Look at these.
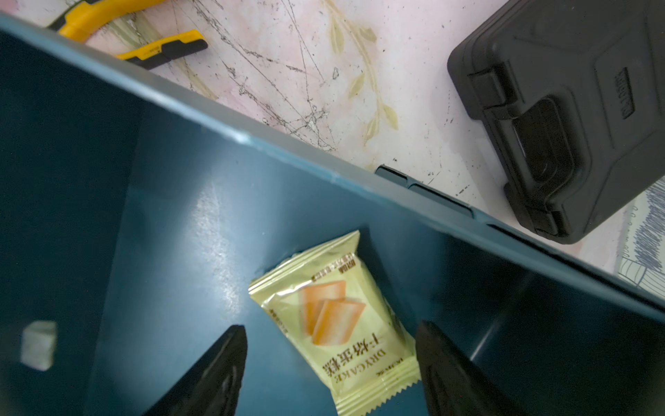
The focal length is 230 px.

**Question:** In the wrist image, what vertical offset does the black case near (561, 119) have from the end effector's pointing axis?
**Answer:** 5.8 cm up

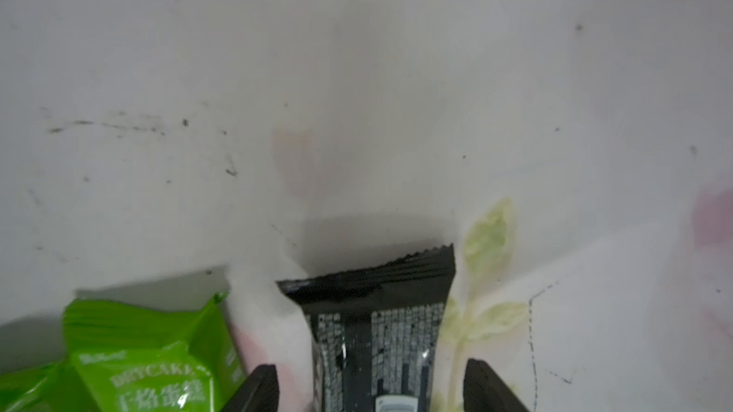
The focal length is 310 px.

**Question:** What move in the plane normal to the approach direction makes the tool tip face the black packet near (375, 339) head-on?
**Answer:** 0.2 cm to the right, 0.8 cm up

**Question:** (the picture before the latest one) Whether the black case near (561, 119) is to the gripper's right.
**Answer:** yes

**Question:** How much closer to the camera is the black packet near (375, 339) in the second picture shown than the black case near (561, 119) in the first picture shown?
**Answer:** 11.5 cm

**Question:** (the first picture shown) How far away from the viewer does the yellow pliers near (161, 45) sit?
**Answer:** 18.7 cm

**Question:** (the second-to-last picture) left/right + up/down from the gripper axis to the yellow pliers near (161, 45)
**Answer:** 13.7 cm to the left, 11.1 cm up

